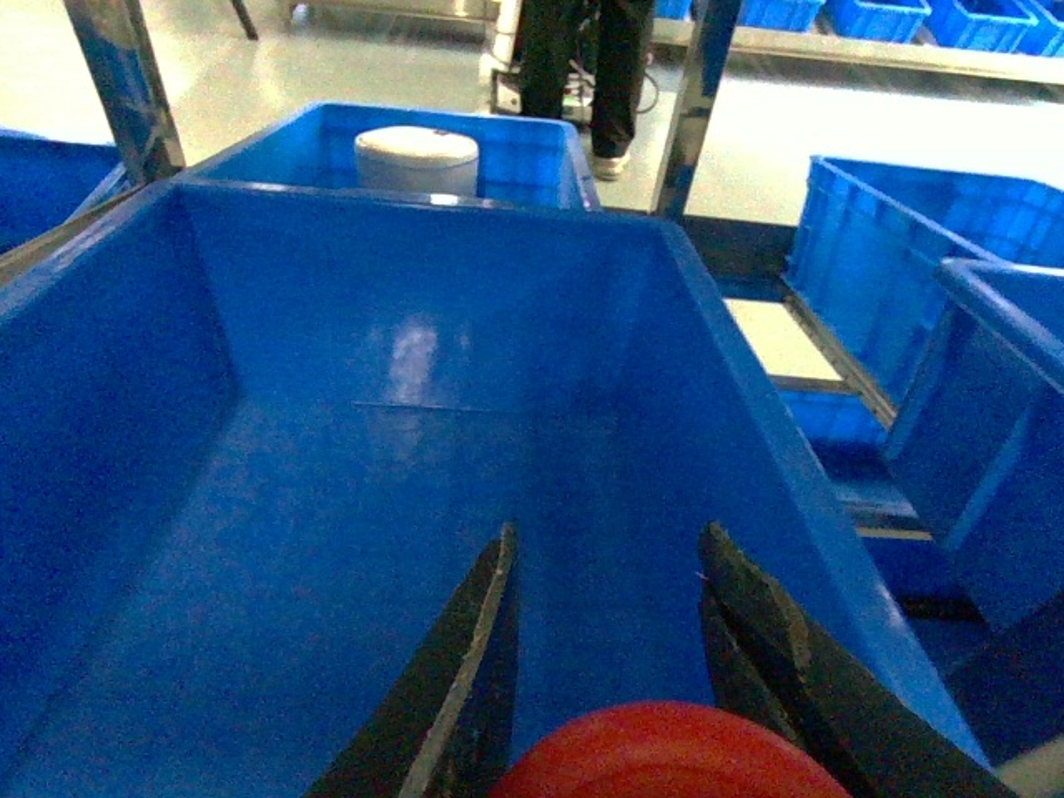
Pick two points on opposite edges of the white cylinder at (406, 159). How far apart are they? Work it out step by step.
Actual span ≈ 13.8 cm
Endpoints: (355, 156), (478, 164)
Apparent span = √((478 − 355)² + (164 − 156)²) = 123 px
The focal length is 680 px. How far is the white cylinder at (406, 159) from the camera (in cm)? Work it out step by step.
Distance = focal length × actual span / apparent span = 680 × 13.8 / 123 = 76.3 cm
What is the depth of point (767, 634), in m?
0.07
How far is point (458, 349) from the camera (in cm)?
51.7
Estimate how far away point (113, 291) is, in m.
0.37
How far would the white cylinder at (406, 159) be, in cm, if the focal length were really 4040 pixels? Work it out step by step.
Distance = focal length × actual span / apparent span = 4040 × 13.8 / 123 = 453.3 cm
